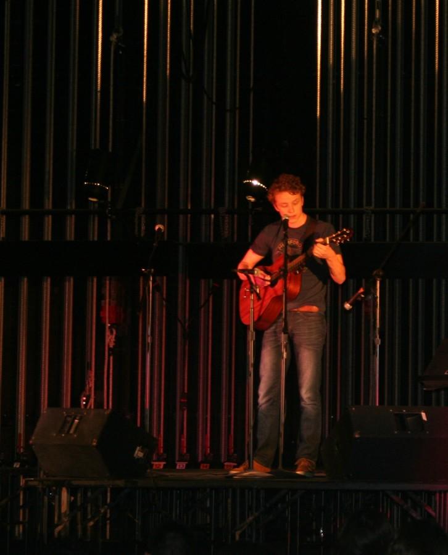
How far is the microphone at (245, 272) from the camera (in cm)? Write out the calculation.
Opposite edges: (234, 271), (258, 271)
Actual size across the line of sight ≈ 14.9 cm
Apparent size = 258 - 234 = 24 px
Focal length ≈ 1660 px
Depth = focal length · actual size / apparent size = 1660 · 14.9 / 24 = 1030.6 cm
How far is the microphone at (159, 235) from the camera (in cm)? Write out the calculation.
Opposite edges: (158, 223), (158, 243)
Actual size across the line of sight ≈ 13.7 cm
Apparent size = 243 - 223 = 20 px
Depth = focal length · actual size / apparent size = 1660 · 13.7 / 20 = 1137.1 cm
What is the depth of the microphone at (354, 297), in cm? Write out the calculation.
Opposite edges: (344, 309), (364, 289)
Actual size across the line of sight ≈ 18.2 cm
Apparent size = √((364 - 344)² + (309 - 289)²) = 28 px
Depth = focal length · actual size / apparent size = 1660 · 18.2 / 28 = 1079.0 cm
